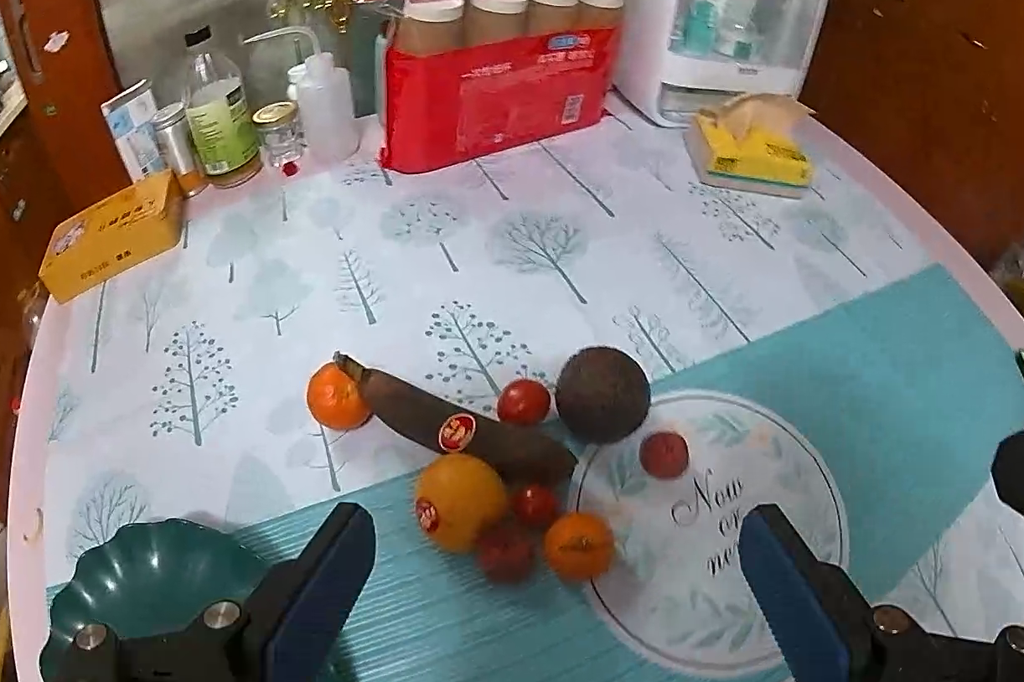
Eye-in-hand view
The estimated width of the orange at <579, 539> is 4.0 centimeters.
